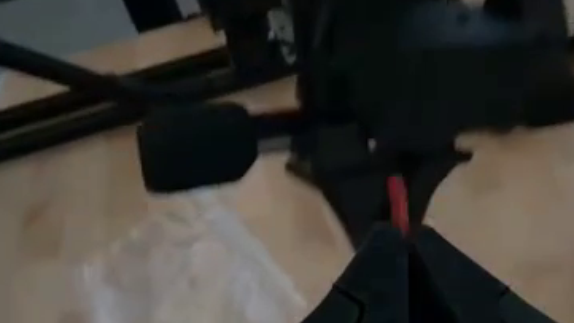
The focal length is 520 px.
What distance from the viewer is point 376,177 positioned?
0.204 meters

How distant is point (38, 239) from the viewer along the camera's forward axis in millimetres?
552

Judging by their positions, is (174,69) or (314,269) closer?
(314,269)

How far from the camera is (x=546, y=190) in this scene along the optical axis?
461 millimetres

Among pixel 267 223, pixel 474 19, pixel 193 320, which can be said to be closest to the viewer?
pixel 474 19

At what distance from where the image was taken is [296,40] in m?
0.212

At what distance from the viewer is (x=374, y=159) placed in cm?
20.3

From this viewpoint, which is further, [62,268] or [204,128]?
[62,268]

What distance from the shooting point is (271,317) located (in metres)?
0.439

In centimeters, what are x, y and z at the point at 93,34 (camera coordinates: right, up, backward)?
(-76.1, 50.6, -214.8)

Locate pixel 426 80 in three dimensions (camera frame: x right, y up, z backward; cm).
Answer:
(4.3, 2.5, -15.5)

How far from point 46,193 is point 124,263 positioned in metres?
0.149

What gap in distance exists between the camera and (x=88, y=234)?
54.1cm

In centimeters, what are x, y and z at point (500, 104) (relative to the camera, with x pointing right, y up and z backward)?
(6.8, 1.8, -15.7)

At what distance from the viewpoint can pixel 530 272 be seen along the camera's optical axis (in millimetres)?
414

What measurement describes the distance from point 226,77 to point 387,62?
0.486m

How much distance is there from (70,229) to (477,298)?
542mm

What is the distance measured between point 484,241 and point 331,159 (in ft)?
0.977

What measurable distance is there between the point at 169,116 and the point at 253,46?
43.7 centimetres

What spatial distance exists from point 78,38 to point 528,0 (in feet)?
7.314

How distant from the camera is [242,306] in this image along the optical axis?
0.452 m

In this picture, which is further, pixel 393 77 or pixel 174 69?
pixel 174 69

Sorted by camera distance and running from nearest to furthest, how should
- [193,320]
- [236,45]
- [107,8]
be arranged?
[193,320]
[236,45]
[107,8]
